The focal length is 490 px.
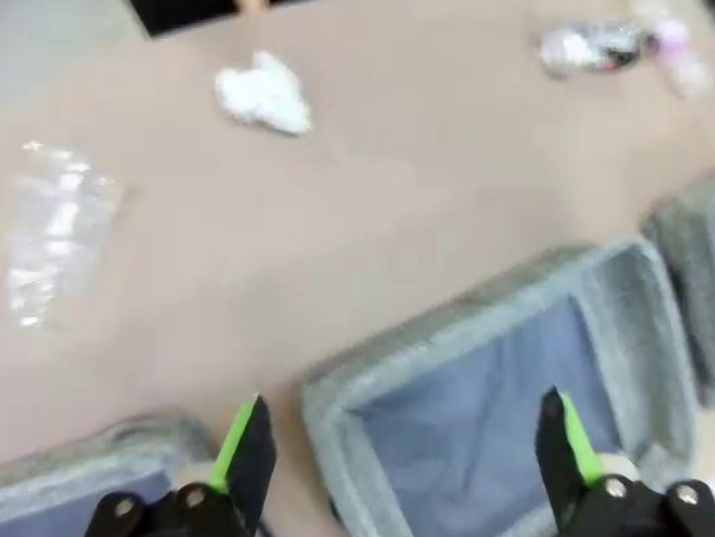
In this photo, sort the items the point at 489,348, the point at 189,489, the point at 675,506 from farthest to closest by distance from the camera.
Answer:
the point at 489,348 → the point at 189,489 → the point at 675,506

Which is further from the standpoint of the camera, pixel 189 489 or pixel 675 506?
pixel 189 489

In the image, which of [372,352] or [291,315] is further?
[291,315]

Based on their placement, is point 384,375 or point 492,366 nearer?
point 384,375

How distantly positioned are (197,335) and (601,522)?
0.291 meters

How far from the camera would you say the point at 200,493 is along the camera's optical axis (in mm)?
101

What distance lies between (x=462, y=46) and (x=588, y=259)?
22.8cm

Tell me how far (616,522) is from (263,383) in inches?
10.95

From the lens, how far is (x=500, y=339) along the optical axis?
36.8 cm

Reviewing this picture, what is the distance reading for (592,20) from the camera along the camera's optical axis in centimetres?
45.4

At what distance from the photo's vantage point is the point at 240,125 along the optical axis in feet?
1.137

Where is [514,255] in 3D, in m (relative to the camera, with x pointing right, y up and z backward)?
(0.130, 0.012, -0.386)

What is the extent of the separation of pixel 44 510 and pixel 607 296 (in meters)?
0.484

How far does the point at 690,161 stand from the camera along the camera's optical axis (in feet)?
1.521

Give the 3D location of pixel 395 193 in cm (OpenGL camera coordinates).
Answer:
(2.9, 5.8, -36.8)

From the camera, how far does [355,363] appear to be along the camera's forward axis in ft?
0.998

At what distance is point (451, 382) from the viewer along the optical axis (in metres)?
0.352

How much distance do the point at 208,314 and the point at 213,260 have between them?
0.037 m

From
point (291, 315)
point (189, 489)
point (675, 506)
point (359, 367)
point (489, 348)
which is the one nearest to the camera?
point (675, 506)

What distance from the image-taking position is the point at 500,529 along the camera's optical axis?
34.7 centimetres

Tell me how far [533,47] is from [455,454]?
38.3cm

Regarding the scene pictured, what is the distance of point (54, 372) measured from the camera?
11.51 inches

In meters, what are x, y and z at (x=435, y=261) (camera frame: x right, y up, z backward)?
(0.060, 0.005, -0.369)
